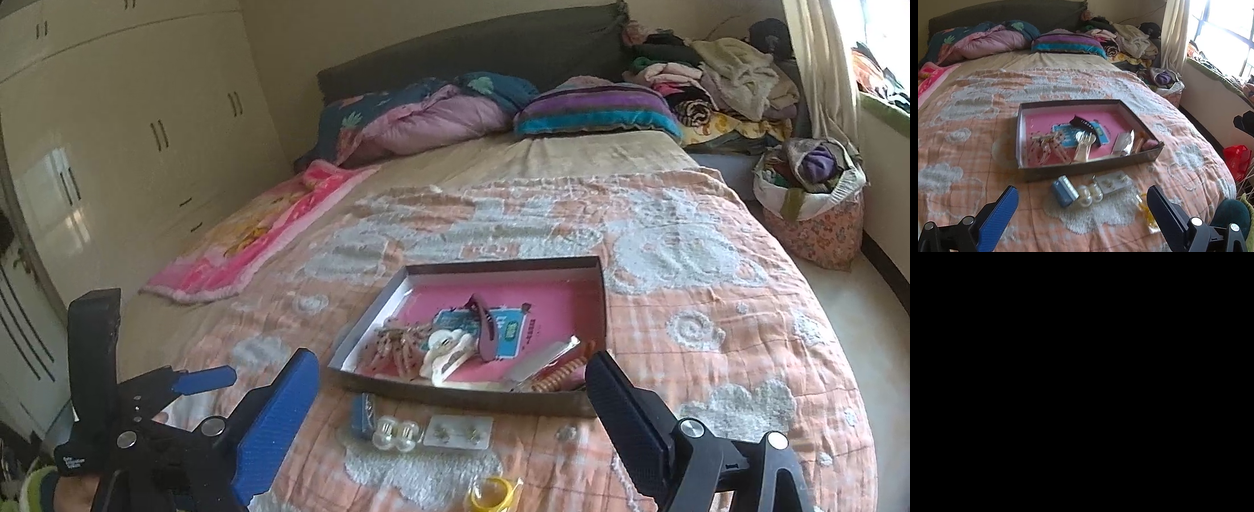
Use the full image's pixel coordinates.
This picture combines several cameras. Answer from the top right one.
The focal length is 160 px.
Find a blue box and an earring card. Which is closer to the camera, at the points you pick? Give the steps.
Blue box: pixel (1063, 193), depth: about 23.5 cm
Earring card: pixel (1114, 182), depth: about 28.8 cm
Depths: 23.5 < 28.8
Closer to the camera: blue box
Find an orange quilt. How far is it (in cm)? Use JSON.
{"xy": [952, 160], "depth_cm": 26.3}
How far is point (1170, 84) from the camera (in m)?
1.390
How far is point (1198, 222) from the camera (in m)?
0.059
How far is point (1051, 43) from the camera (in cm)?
104.9
